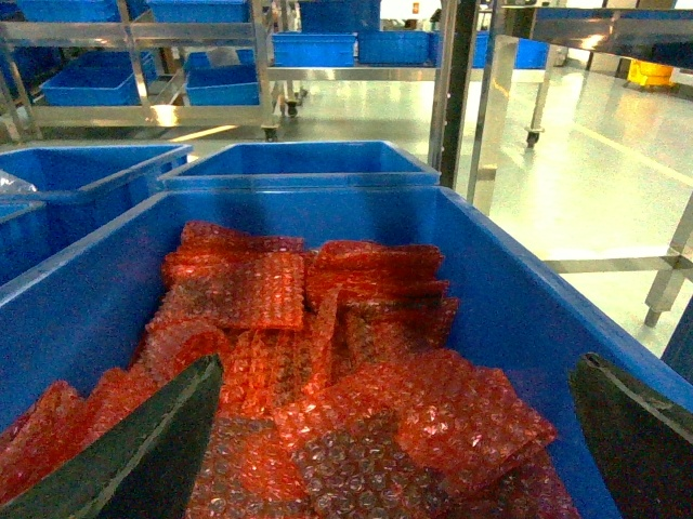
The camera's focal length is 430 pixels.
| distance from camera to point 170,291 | 0.427 meters |
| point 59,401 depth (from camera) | 0.267 meters |
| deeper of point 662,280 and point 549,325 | point 662,280 |
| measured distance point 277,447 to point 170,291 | 0.233 meters |
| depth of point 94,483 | 0.062 meters |
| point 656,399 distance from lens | 0.084 meters |
